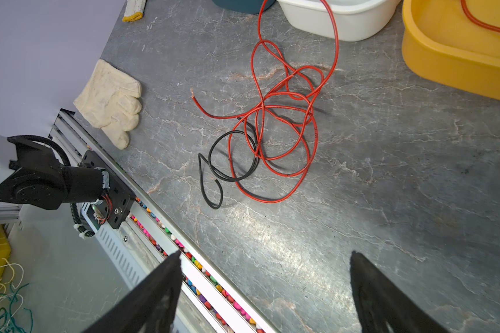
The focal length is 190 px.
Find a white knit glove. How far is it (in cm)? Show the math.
Position in the image: (108, 105)
Opposite edges: (98, 127), (128, 75)
Span in pixels = sqrt((128 - 98)**2 + (127 - 75)**2) = 60 px
Actual span ~ 13.0 cm
Distance from the camera = focal length * actual span / span in pixels = 190 * 13.0 / 60 = 41.2 cm
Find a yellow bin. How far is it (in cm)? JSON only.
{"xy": [457, 54], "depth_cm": 14.9}
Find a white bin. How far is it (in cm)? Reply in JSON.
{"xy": [363, 10], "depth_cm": 18.7}
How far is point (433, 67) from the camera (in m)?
0.180
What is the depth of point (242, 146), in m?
0.290
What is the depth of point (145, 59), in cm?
42.6
